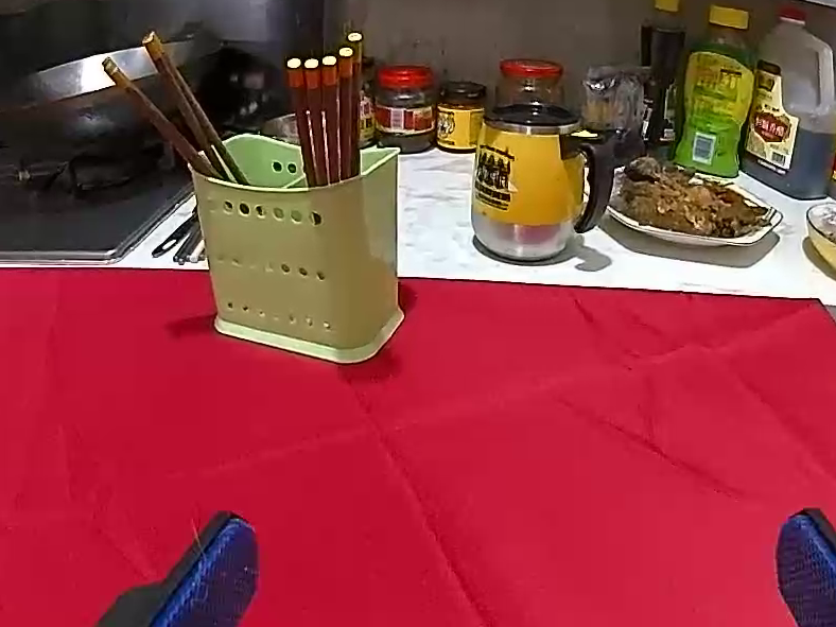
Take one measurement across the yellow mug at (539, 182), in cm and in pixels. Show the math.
Real span: about 12.2 cm
Endpoints: (473, 179), (610, 187)
Span in the image = sqrt((610 - 473)^2 + (187 - 179)^2) = 137 px
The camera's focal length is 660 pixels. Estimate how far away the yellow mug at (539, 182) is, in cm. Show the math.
Distance from the camera = focal length * real span / span in the image = 660 * 12.2 / 137 = 58.8 cm
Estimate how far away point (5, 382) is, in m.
0.391
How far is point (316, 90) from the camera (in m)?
0.306
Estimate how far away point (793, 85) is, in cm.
78.6
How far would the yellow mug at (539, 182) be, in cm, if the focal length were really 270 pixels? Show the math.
Distance from the camera = focal length * real span / span in the image = 270 * 12.2 / 137 = 24.0 cm
